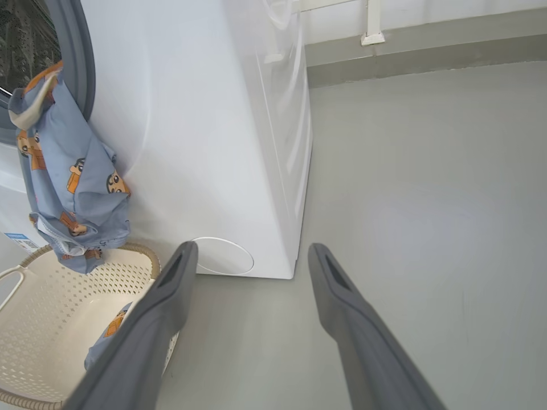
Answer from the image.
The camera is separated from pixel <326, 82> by 93.8 centimeters.
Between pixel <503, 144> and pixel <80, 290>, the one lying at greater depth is pixel <503, 144>.
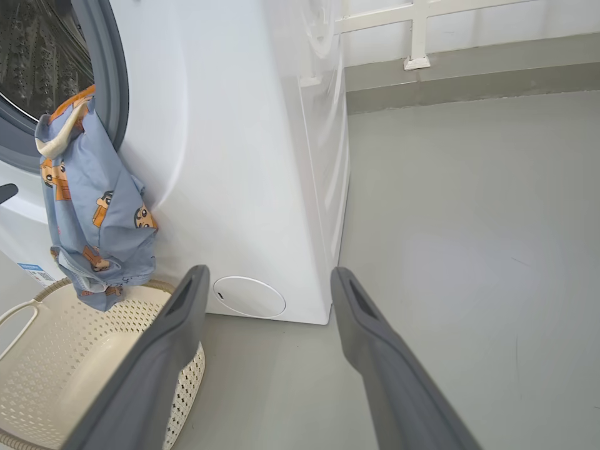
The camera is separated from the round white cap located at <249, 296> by 44.9 centimeters.
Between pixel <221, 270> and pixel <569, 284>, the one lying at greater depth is pixel <569, 284>.
